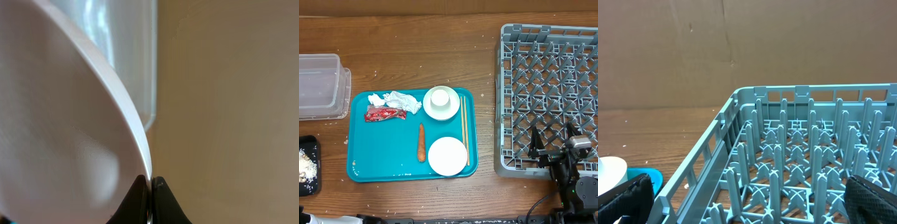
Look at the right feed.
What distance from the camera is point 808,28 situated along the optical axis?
20.49 inches

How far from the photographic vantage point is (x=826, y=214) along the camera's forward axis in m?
0.27

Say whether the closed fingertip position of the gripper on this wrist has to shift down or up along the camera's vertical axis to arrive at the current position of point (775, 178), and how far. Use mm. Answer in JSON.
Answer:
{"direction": "down", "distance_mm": 42}

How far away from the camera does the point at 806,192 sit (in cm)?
28.8

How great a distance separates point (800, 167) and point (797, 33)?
1.173 feet

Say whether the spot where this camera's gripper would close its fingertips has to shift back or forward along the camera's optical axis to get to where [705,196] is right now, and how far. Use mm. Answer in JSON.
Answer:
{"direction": "forward", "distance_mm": 181}

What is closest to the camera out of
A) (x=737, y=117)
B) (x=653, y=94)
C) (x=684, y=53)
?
(x=737, y=117)

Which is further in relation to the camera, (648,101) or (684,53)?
(648,101)

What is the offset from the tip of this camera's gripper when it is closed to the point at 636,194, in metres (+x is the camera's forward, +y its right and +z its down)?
(-0.013, -0.045, -0.001)

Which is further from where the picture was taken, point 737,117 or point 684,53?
point 684,53

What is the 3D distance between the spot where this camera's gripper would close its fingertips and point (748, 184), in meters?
0.24

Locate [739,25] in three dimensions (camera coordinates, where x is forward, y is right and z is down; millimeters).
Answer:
(540, -22, -231)

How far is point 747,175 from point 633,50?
0.54 metres

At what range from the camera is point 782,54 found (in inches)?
22.00

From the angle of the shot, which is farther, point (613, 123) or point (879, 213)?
point (613, 123)

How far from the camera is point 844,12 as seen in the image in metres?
0.49

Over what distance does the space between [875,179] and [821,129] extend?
170 mm

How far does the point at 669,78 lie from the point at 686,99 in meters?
0.08

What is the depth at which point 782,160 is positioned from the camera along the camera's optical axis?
0.31 metres

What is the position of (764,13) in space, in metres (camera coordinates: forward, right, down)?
(0.518, 0.043, -0.254)

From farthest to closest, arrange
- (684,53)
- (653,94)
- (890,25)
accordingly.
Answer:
(653,94) > (684,53) > (890,25)

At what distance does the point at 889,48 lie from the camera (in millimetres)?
516

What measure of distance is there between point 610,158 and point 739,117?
259 millimetres

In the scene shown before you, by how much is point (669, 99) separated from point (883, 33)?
64.9 centimetres

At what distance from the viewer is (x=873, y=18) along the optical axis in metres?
0.49

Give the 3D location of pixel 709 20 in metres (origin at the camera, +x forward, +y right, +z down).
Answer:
(0.544, -0.103, -0.247)

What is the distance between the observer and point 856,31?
50.9 centimetres
